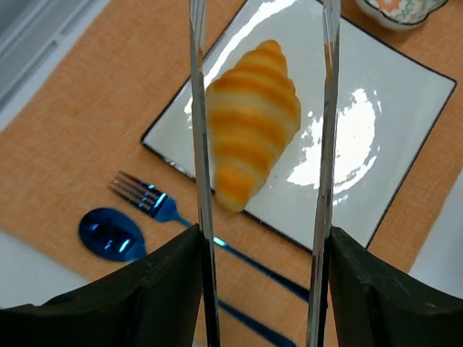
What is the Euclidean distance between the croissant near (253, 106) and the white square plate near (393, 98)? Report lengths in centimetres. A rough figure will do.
14 centimetres
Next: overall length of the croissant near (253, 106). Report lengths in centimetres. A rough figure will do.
12 centimetres
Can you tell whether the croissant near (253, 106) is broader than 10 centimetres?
no
